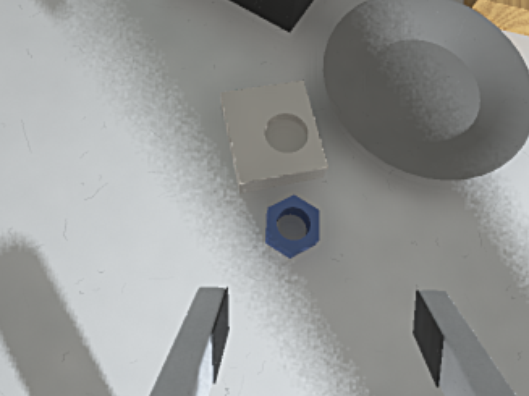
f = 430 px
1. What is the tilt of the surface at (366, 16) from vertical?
68 deg
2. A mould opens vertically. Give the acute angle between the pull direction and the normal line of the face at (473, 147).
24 deg
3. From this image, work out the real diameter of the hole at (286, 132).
2.9 centimeters
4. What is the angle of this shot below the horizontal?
72 deg
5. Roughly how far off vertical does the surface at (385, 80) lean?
90 deg
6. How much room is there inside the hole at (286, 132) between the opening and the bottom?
0.9 centimeters
